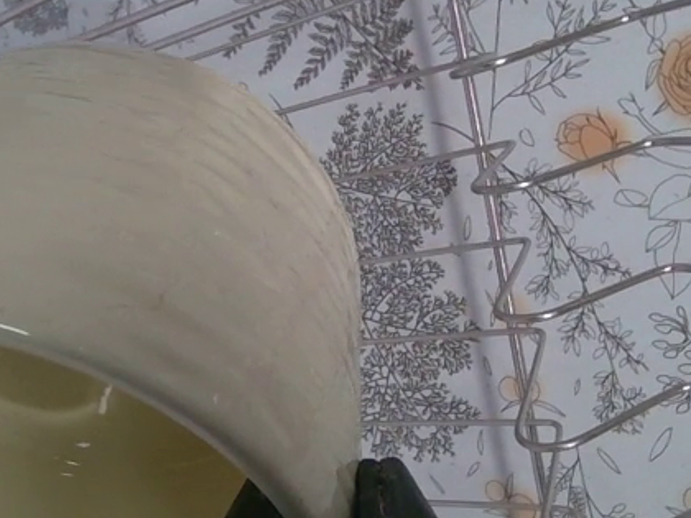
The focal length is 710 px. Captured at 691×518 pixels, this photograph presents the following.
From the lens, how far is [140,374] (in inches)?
2.54

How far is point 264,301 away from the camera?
0.08 m

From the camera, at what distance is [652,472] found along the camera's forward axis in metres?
0.25

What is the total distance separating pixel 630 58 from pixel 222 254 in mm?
200

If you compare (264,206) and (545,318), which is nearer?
(264,206)

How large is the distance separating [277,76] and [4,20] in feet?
0.54

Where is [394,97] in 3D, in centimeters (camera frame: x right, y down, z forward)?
(1.8, -6.2, 27.3)

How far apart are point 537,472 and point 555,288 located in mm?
70

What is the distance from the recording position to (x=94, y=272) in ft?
0.23

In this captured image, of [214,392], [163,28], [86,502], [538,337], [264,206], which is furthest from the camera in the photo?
[163,28]

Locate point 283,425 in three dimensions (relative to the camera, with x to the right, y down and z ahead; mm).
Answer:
(-6, 17, 74)

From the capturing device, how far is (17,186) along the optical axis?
0.07 meters

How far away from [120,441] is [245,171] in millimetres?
73

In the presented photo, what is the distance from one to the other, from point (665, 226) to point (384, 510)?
197 mm

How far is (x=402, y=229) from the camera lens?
0.916ft

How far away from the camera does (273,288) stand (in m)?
0.09

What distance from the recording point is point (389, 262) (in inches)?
11.16

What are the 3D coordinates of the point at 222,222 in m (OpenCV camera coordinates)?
(-0.015, -0.004, 0.086)

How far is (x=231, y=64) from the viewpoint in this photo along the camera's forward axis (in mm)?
302

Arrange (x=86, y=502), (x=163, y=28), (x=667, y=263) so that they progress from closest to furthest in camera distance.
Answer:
(x=86, y=502) < (x=667, y=263) < (x=163, y=28)

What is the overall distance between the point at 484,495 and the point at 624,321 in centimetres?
8.7

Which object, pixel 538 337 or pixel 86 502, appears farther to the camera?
pixel 538 337

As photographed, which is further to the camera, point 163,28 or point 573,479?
point 163,28
